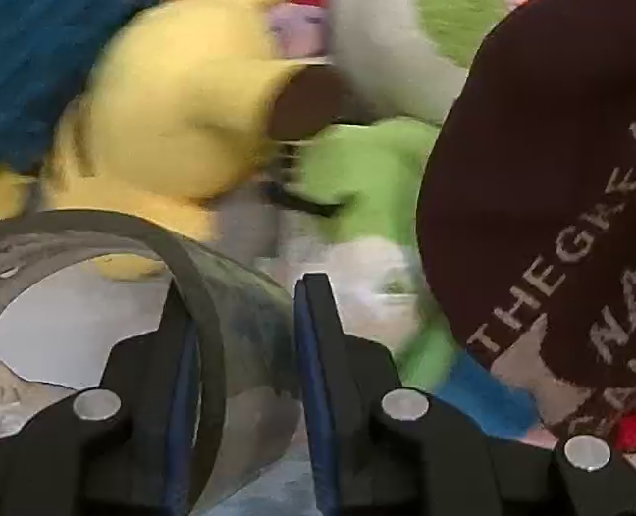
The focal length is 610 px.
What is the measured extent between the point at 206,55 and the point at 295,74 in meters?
0.077

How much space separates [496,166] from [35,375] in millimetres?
355

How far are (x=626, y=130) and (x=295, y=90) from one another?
15.2 cm

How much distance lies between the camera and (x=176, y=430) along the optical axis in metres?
0.080

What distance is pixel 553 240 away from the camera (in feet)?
0.731

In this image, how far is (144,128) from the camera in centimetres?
33.7

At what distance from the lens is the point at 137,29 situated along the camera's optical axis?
348 mm

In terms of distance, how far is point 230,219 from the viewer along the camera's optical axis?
1.233ft

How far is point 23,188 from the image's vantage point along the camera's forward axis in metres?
0.437

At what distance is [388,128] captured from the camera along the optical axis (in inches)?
16.02

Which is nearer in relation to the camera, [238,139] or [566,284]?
[566,284]

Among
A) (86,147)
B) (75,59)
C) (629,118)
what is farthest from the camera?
(75,59)

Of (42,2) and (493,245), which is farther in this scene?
(42,2)

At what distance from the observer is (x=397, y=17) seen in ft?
1.185

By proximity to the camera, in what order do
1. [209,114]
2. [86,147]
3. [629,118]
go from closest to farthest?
[629,118], [209,114], [86,147]

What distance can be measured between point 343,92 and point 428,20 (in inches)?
4.68

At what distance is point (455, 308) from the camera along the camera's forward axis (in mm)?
255

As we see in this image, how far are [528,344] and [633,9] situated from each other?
14.2cm

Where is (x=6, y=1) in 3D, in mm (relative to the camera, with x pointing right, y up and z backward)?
(-208, 166, -338)

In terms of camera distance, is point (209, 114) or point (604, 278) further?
point (209, 114)

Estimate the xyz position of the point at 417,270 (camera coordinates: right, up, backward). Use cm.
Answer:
(4.8, -0.7, -29.3)

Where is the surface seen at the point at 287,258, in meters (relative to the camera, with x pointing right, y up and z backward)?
(-0.017, 0.000, -0.333)

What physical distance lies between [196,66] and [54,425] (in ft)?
0.901
